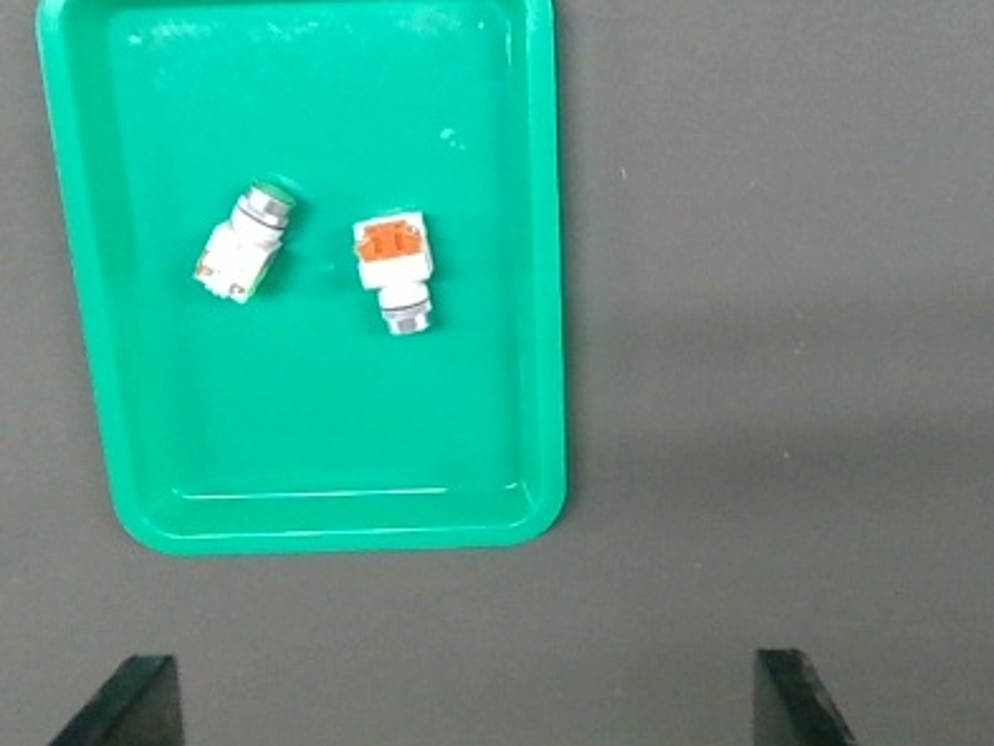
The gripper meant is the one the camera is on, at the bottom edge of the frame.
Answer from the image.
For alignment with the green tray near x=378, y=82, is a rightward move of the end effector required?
no
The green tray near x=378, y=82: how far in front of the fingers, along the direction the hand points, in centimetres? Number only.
38
